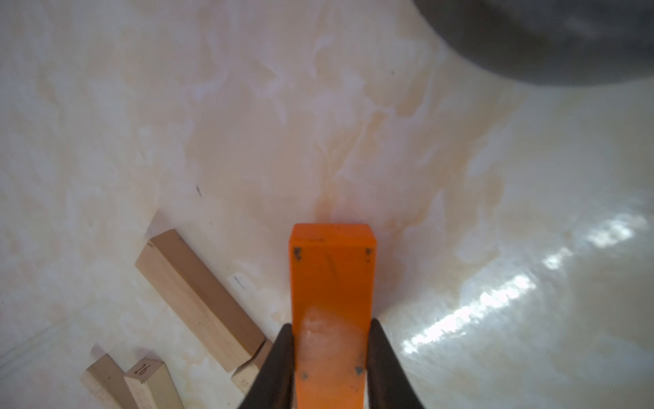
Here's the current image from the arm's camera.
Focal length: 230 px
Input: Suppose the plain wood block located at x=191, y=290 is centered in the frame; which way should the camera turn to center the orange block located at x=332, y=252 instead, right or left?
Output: right
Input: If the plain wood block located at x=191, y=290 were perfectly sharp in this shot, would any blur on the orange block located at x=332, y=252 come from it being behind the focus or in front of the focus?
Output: in front of the focus
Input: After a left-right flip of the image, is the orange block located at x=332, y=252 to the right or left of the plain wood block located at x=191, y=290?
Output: left
